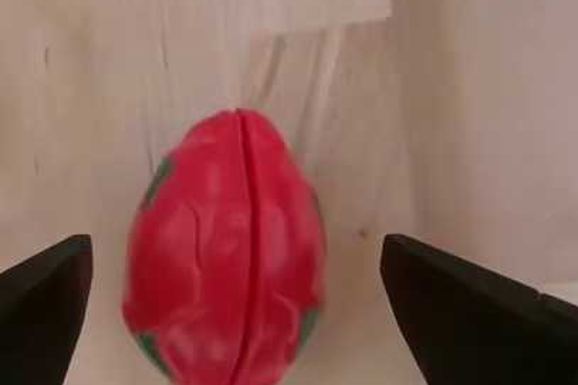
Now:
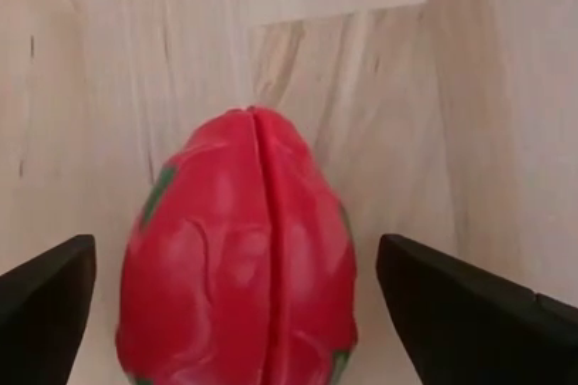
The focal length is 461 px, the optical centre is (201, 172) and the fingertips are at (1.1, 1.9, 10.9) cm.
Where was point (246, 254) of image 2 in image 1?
[230, 230]
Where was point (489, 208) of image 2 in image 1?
[446, 197]
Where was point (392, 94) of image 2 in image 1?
[362, 97]
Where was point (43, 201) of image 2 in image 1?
[56, 190]
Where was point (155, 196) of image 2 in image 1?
[155, 183]
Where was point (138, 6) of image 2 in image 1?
[140, 20]
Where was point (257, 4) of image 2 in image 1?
[245, 20]
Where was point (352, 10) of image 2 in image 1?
[327, 25]
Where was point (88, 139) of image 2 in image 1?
[96, 136]
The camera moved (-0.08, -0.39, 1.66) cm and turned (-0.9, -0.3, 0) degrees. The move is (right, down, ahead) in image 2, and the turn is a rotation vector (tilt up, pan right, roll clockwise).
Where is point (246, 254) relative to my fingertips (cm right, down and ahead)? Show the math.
In image 1: (230, 230)
Lens distortion: small
With the camera's turn undone = (230, 230) rotated by (0.9, 0.3, 0) degrees = (232, 223)
Shift in y = 223 - 254 = -31 px
Pixels from centre = 223 - 172 = 51 px
Depth = (focal length * move down - pixels from centre * move ahead) / shift = (461 * (-0.39) - 51 * 1.66) / (-31) = (-179.79 - 84.66) / (-31) = -264.45 / (-31) = 8.5 cm
Right of the camera = (x - centre x) * depth / focal length = (246 - 201) * 8.5 / 461 = 0.8 cm
Down from the camera = (y - centre y) * depth / focal length = (254 - 172) * 8.5 / 461 = 1.5 cm
Offset = (right, down, depth) - fingertips = (0.8, 1.5, 8.5) - (1.1, 1.9, 10.9) = (-0.3, -0.4, -2.4) cm
Between the fingers? maybe
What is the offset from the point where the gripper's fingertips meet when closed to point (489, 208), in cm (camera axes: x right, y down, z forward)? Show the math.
In image 1: (446, 197)
Lens distortion: small
With the camera's turn undone = (446, 197) rotated by (0.9, 0.3, 0) degrees = (449, 190)
Shift in x = 449 - 489 = -40 px
Pixels from centre = 449 - 201 = 248 px
Depth = (focal length * move right - pixels from centre * move ahead) / shift = (461 * (-0.08) - 248 * 1.66) / (-40) = (-36.88 - 411.68) / (-40) = -448.56 / (-40) = 11.2 cm
Right of the camera = (x - centre x) * depth / focal length = (489 - 201) * 11.2 / 461 = 7.0 cm
Down from the camera = (y - centre y) * depth / focal length = (208 - 172) * 11.2 / 461 = 0.9 cm
Offset = (right, down, depth) - fingertips = (7.0, 0.9, 11.2) - (1.1, 1.9, 10.9) = (5.9, -1.0, 0.3) cm
Between the fingers? no
